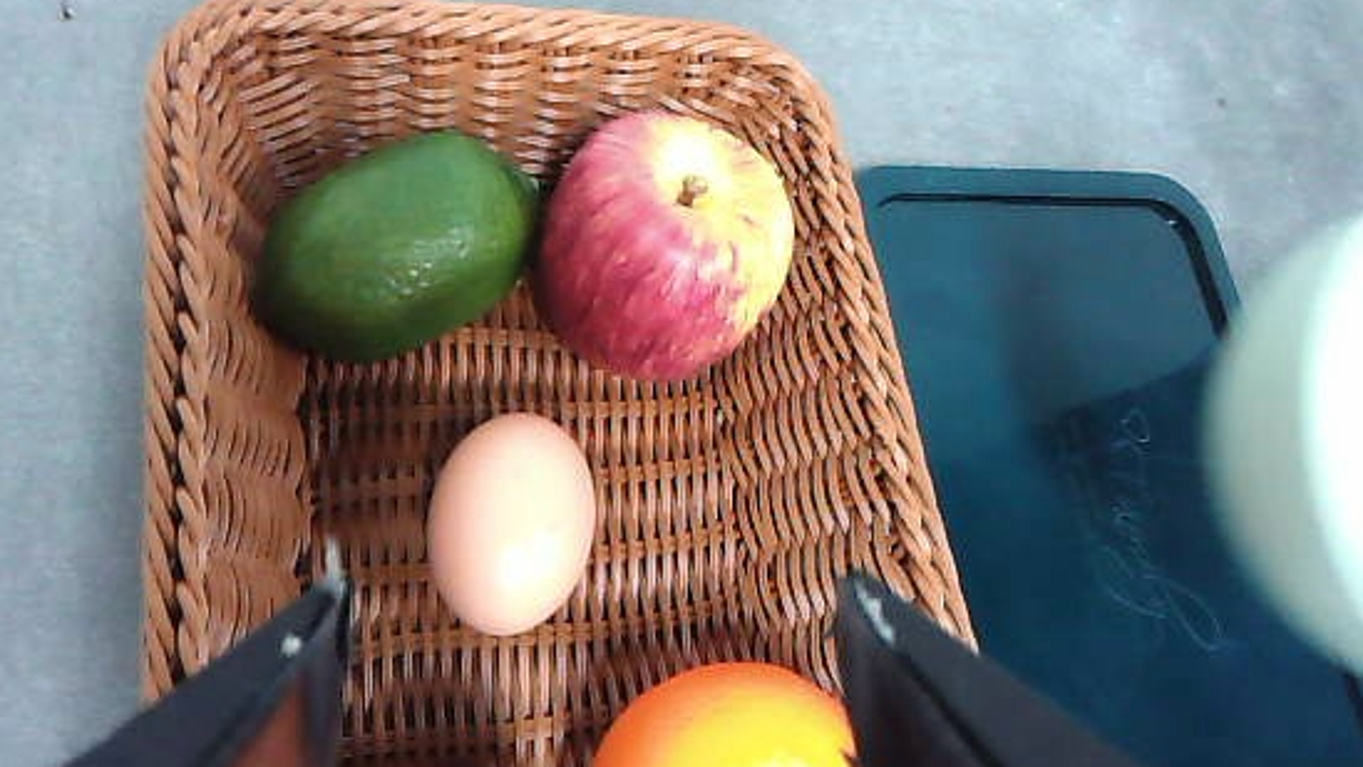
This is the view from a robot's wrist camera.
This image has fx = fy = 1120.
(1) To push the green fruit near [405, 242] out of the shot without it ever being centred, should the camera turn left or right?
Solution: right
(2) From the camera's view, is the claim 'the red-yellow apple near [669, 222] is not left of the green fruit near [405, 242]' mistaken?
Solution: no
